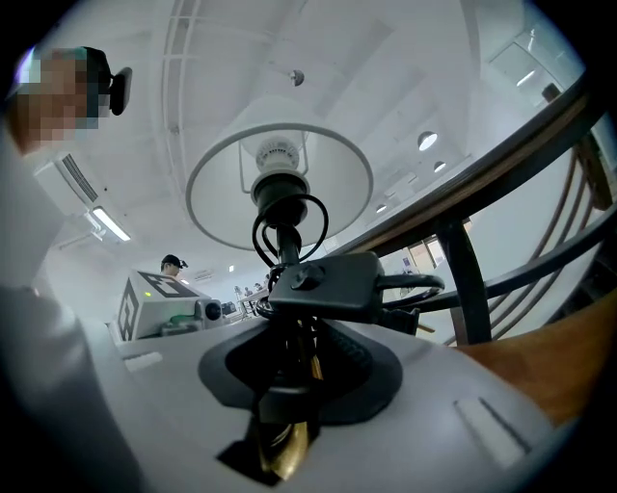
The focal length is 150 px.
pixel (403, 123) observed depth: 275.6 centimeters
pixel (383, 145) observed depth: 346.5 centimeters
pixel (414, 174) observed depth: 444.8 centimeters
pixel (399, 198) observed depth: 528.1 centimeters
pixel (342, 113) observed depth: 242.8 centimeters
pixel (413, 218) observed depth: 26.7 centimeters
